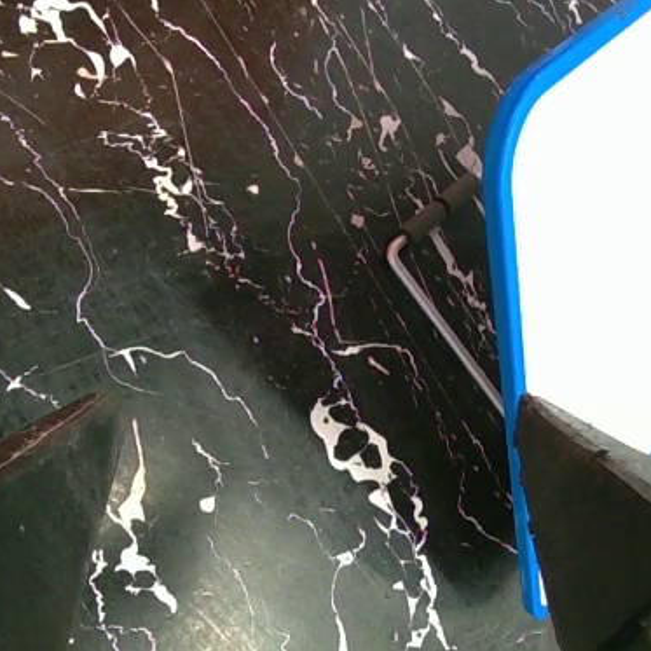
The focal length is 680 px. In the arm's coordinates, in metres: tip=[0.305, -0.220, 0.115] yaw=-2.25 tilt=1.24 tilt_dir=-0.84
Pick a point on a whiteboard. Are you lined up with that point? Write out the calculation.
Whiteboard: pixel (644, 163)
Spot straight below the gripper: (183, 468)
Error right in the picture: about 0.103 m
Error up in the picture: about 0.086 m
Picture right, in the arm's axes = (cos(yaw), sin(yaw)) = (cos(-2.25), sin(-2.25)) = (-0.628, -0.778)
Picture up, in the arm's axes = (-sin(yaw), cos(yaw)) = (0.778, -0.628)
Move = error right * picture right + error up * picture up = 0.103 * (-0.628, -0.778) + 0.086 * (0.778, -0.628) = (0.002, -0.134) m
Goal = tip + move = (0.305, -0.220) + (0.002, -0.134) = (0.307, -0.354) m
Distance to move = sqrt(0.002^2 + (-0.134)^2) = 0.134 m
Lined up (within 0.02 m)? 0.134 >= 0.02, so no
